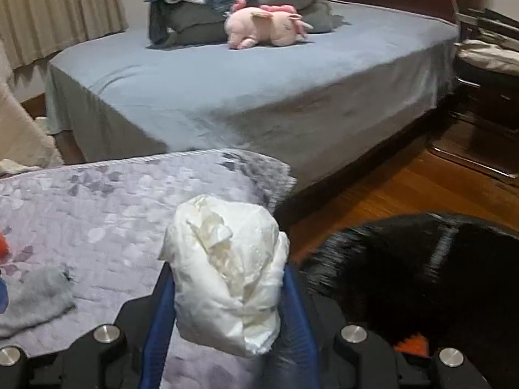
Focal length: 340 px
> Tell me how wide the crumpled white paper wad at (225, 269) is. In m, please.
about 0.04 meters
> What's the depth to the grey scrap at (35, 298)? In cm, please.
about 27 centimeters
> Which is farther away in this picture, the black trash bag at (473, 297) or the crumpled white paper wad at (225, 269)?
the black trash bag
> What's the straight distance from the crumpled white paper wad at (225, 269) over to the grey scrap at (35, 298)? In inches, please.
about 11 inches
